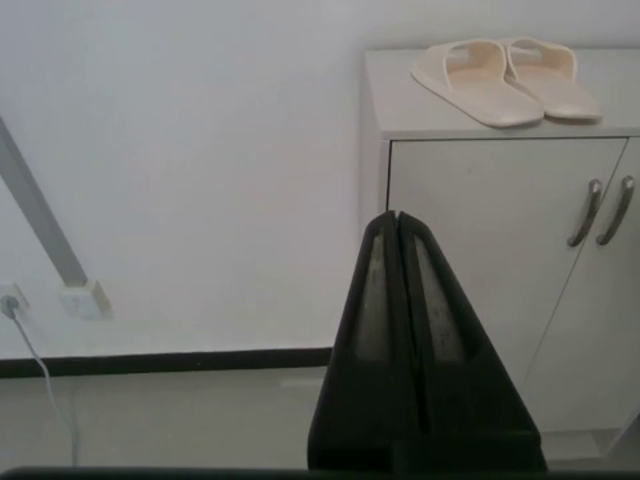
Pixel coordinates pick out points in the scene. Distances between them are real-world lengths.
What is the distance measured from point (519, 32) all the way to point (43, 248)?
3.243 ft

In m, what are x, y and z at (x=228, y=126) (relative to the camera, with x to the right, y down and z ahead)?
(-0.162, -0.203, 0.793)

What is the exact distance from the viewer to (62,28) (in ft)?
2.305

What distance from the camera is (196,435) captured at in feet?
3.543

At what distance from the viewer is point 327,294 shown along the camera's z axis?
104.4 centimetres

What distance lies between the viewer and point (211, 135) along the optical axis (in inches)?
31.62

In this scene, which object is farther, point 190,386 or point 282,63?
point 190,386

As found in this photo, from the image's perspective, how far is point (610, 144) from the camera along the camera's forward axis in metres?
0.475

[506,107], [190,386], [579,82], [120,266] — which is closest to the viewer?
[506,107]

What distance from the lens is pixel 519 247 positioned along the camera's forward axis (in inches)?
22.16

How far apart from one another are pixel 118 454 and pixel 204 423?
0.201 metres

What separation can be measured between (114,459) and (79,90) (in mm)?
761

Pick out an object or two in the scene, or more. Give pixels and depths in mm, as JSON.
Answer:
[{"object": "white cabinet", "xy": [498, 254], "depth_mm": 570}]

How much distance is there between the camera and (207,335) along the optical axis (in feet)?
3.686

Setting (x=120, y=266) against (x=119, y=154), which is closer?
(x=119, y=154)

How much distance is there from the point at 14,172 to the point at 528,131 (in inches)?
33.84

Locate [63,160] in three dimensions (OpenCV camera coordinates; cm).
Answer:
(-46.4, -14.4, 83.0)

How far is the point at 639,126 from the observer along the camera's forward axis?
0.461 metres
